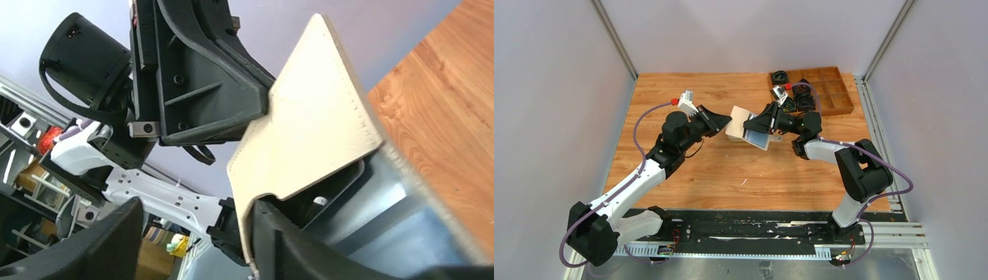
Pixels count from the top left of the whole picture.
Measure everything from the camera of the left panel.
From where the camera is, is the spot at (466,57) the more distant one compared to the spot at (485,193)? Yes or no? Yes.
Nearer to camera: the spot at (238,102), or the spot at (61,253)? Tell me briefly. Looks like the spot at (61,253).
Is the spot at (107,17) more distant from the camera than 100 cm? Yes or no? No.
